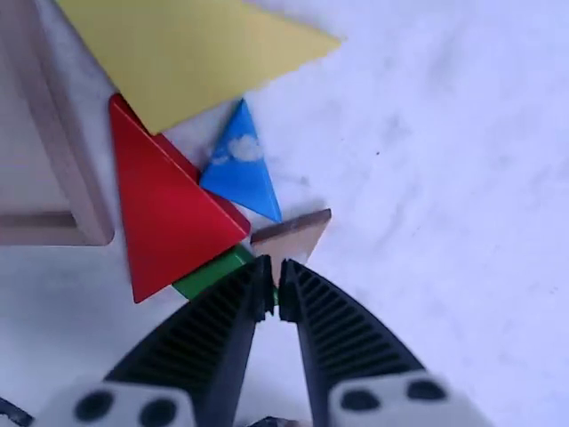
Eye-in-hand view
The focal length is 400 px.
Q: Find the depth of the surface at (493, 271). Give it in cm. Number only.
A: 17.3
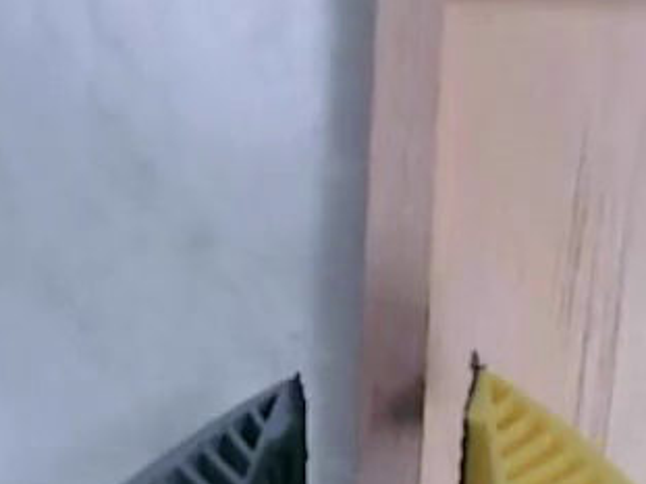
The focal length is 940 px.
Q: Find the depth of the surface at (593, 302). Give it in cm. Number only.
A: 13.1
